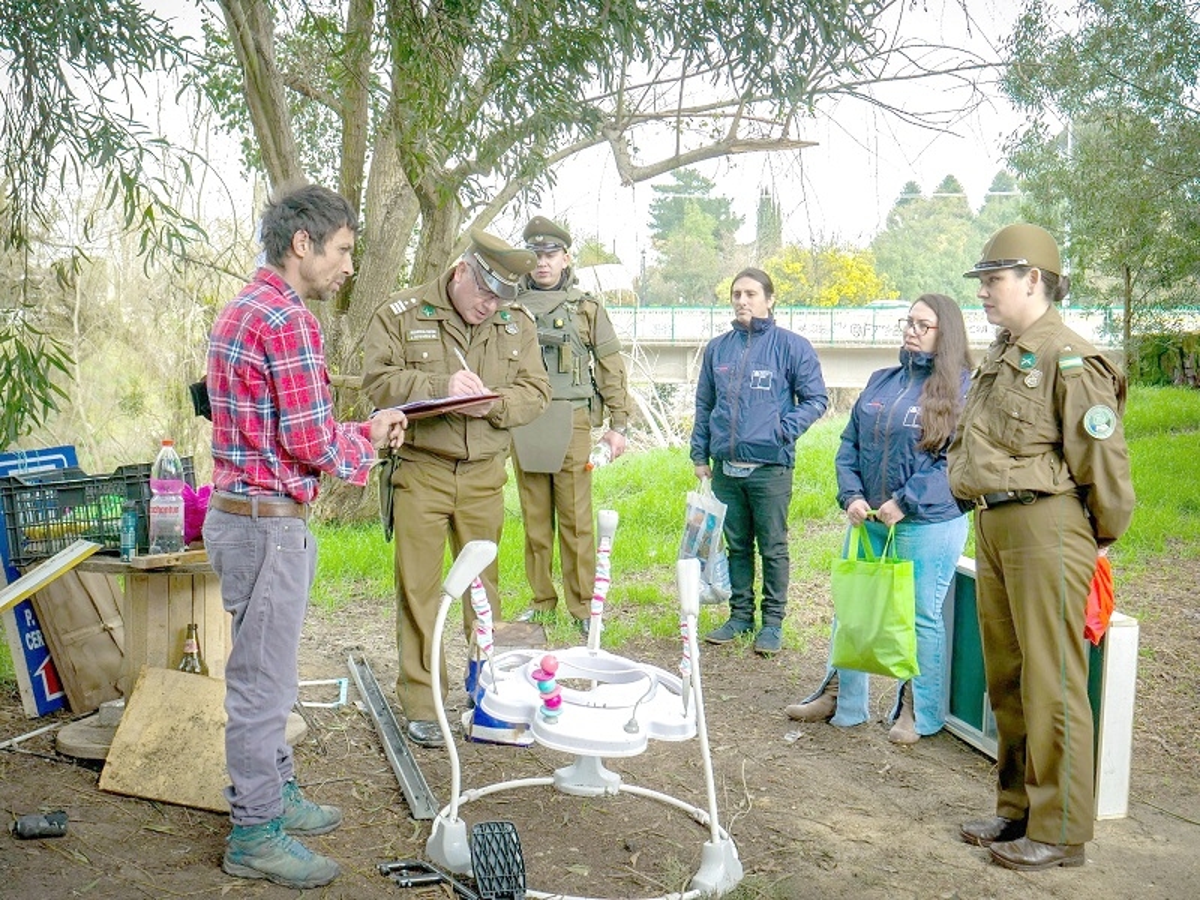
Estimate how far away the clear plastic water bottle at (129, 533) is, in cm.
417.6
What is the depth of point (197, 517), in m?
4.316
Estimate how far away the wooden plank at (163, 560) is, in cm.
401.6
